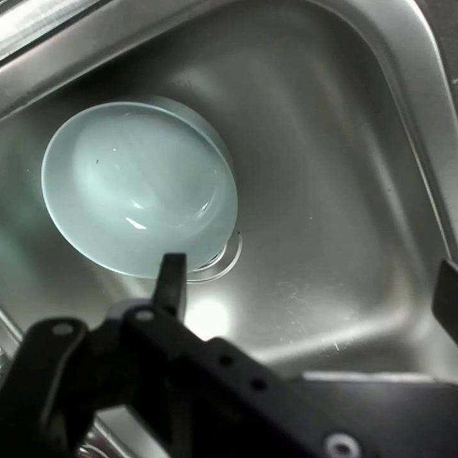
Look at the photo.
In this image, is the pale bowl narrower than 300 mm?
yes

In the actual world, the pale bowl at (140, 191) is how far from the sink basin at (312, 184)? Give it in millimeters. Answer in a sentence.
The distance is about 173 mm.

From the camera, how far is the pale bowl? Give it in millimeters. Answer in a sentence.
The pale bowl sits about 477 mm away.

